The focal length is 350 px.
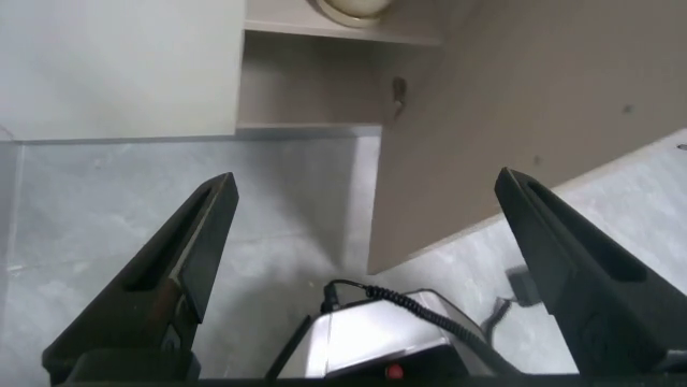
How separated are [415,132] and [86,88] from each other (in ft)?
1.953

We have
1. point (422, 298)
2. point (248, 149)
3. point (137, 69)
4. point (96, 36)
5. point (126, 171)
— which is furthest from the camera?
point (248, 149)

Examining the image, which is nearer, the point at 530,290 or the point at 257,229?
the point at 257,229

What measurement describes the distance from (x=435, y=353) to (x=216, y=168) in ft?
2.056

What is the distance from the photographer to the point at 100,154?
0.760 meters

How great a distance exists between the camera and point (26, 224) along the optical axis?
674 mm

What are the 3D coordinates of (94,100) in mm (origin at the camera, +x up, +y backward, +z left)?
(168, -571, 413)

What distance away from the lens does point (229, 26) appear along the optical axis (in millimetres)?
500

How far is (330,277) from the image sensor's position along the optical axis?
2.755ft

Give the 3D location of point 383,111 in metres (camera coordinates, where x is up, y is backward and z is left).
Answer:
(0.221, -0.855, -0.104)

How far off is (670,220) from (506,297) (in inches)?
33.34

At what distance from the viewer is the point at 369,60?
909 mm

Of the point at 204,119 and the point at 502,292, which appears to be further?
the point at 502,292

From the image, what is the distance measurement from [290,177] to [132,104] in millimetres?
387

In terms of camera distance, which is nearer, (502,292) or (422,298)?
(422,298)

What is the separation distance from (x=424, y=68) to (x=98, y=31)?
0.557m

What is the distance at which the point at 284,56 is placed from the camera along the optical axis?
0.830m

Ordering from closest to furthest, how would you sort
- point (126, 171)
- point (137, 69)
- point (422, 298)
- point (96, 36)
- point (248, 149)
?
point (96, 36)
point (137, 69)
point (422, 298)
point (126, 171)
point (248, 149)

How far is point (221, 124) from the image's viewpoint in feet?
2.373

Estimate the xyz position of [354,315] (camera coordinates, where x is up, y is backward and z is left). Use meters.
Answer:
(-0.194, -0.585, -0.022)

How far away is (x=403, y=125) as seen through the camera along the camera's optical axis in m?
0.774

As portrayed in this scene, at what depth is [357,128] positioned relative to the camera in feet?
3.087

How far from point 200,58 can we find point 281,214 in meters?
0.410
